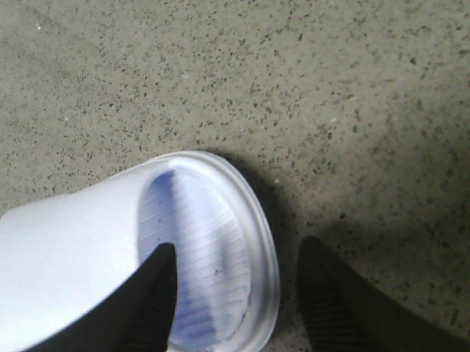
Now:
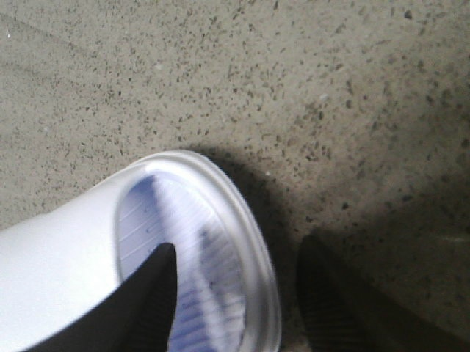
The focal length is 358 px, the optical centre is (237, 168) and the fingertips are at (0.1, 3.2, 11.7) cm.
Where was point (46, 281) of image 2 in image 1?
[69, 252]
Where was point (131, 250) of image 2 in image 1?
[146, 234]
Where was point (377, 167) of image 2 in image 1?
[373, 185]
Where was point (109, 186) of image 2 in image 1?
[134, 175]
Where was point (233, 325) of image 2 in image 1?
[236, 307]
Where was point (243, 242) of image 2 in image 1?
[253, 235]
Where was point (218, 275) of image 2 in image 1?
[225, 264]
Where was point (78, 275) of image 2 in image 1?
[101, 249]
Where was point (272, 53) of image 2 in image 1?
[292, 78]
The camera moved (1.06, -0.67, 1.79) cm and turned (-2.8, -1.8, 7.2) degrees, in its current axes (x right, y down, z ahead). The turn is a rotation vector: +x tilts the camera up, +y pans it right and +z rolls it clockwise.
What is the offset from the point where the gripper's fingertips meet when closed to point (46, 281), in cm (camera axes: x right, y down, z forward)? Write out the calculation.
Match in image 1: (69, 252)
Lens distortion: small
With the camera's turn undone = (69, 252) rotated by (2.8, 1.8, -7.2) degrees = (95, 252)
Disparity in x = 95 - 46 = 49 px
Pixels from centre = 95 - 237 = -142 px
Depth = (focal length · move right - pixels from centre · move ahead) / disparity = (358 · 1.06 - (-142) · 1.79) / 49 = (379.48 - (-254.18)) / 49 = 633.66 / 49 = 12.9 cm
Right of the camera = (x - centre x) · depth / focal length = (46 - 237) · 12.9 / 358 = -6.9 cm
Down from the camera = (y - centre y) · depth / focal length = (281 - 168) · 12.9 / 358 = 4.1 cm
Offset = (right, down, depth) - fingertips = (-6.9, 4.1, 12.9) - (0.1, 3.2, 11.7) = (-7.0, 0.9, 1.2) cm
Is that point where the fingertips would close? no
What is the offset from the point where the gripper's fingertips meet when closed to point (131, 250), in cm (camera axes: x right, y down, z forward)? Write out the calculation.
Match in image 1: (146, 234)
Lens distortion: small
With the camera's turn undone = (146, 234) rotated by (2.8, 1.8, -7.2) degrees = (166, 226)
Disparity in x = 166 - 131 = 35 px
Pixels from centre = 166 - 237 = -71 px
Depth = (focal length · move right - pixels from centre · move ahead) / disparity = (358 · 1.06 - (-71) · 1.79) / 35 = (379.48 - (-127.09)) / 35 = 506.57 / 35 = 14.5 cm
Right of the camera = (x - centre x) · depth / focal length = (131 - 237) · 14.5 / 358 = -4.3 cm
Down from the camera = (y - centre y) · depth / focal length = (250 - 168) · 14.5 / 358 = 3.3 cm
Offset = (right, down, depth) - fingertips = (-4.3, 3.3, 14.5) - (0.1, 3.2, 11.7) = (-4.4, 0.1, 2.8) cm
Is that point where the fingertips would close? no
